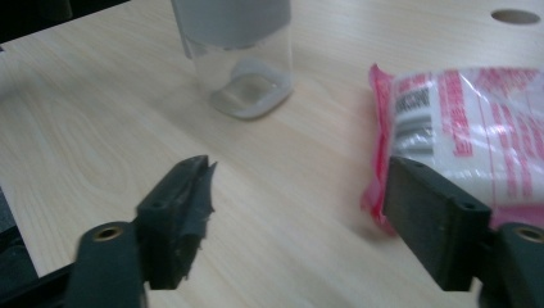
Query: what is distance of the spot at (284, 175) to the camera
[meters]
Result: 0.20 meters
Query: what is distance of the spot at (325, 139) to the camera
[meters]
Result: 0.22 meters
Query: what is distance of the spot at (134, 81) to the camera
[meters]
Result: 0.31 meters
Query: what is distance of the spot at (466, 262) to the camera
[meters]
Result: 0.07 meters
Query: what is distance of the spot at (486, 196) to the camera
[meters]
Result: 0.13 meters
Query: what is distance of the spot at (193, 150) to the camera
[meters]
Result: 0.23 meters
